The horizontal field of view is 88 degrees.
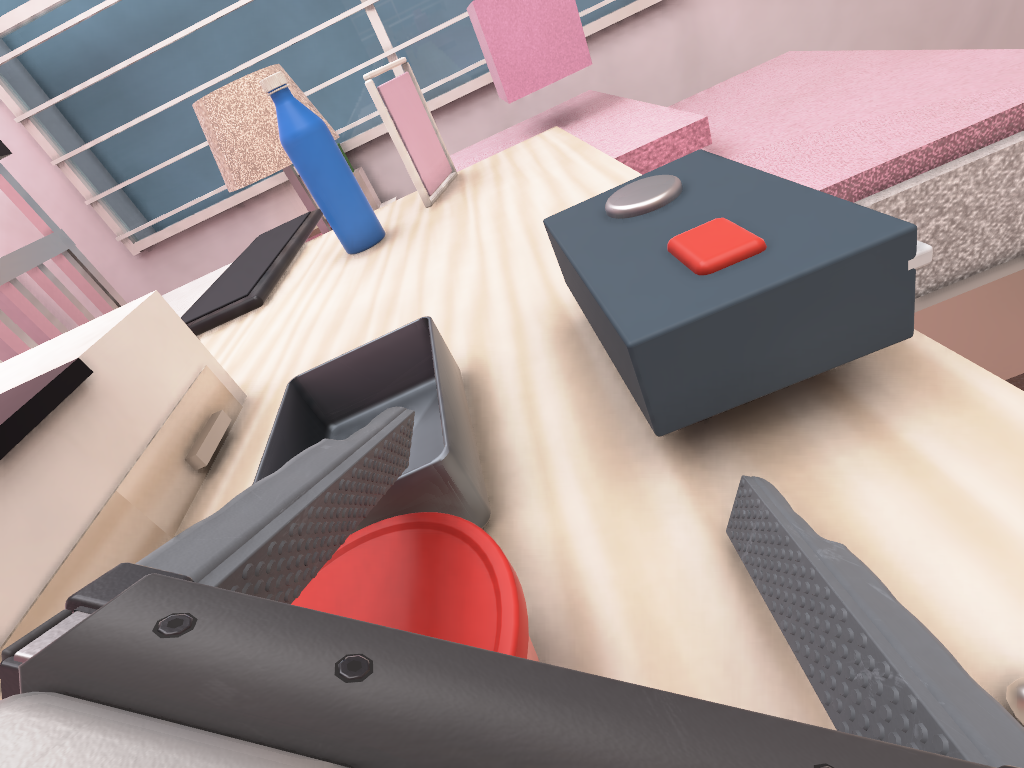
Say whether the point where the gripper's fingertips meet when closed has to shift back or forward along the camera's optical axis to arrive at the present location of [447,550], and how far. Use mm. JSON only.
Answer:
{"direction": "back", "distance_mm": 23}

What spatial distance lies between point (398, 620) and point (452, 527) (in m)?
0.034

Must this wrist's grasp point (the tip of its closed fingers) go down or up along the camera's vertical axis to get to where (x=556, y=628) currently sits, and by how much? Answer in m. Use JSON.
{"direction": "down", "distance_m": 0.060}

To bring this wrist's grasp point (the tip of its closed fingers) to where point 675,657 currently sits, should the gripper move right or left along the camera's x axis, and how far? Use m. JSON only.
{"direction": "right", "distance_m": 0.033}

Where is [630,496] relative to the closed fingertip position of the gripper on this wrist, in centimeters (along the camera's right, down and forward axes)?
(3.1, 1.7, 3.4)

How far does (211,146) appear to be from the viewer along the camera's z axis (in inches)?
56.77

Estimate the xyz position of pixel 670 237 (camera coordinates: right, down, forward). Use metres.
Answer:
(0.076, -0.070, 0.254)

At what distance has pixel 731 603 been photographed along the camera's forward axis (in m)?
0.185

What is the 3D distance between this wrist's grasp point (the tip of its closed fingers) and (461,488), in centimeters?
5.9

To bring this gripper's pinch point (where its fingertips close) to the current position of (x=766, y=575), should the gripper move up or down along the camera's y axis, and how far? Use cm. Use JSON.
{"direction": "down", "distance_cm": 2.5}

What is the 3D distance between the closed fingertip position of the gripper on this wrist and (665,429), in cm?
4.8

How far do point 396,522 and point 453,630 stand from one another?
0.055 meters

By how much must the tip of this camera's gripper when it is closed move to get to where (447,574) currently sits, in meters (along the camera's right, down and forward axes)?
(-0.043, 0.029, -0.032)

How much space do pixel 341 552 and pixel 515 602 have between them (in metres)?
0.080

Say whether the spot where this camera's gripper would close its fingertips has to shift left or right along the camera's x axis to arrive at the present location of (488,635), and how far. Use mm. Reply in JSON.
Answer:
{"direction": "left", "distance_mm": 29}

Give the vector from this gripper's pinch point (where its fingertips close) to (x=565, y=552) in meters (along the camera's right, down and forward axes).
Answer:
(0.001, 0.039, 0.024)

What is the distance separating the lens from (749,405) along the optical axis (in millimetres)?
253

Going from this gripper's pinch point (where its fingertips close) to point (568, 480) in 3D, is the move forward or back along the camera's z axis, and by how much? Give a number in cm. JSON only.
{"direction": "forward", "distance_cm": 5.6}

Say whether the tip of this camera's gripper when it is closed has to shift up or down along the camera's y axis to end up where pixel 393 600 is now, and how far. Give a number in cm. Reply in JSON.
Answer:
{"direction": "down", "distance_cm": 3.7}

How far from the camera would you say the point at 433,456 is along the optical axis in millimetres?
314
